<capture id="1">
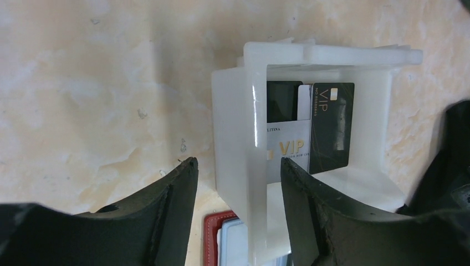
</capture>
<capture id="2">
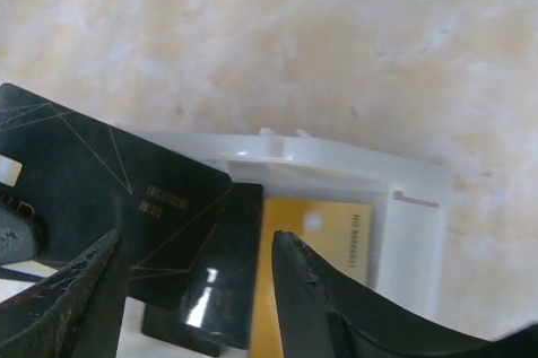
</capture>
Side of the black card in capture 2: left.
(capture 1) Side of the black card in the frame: right.
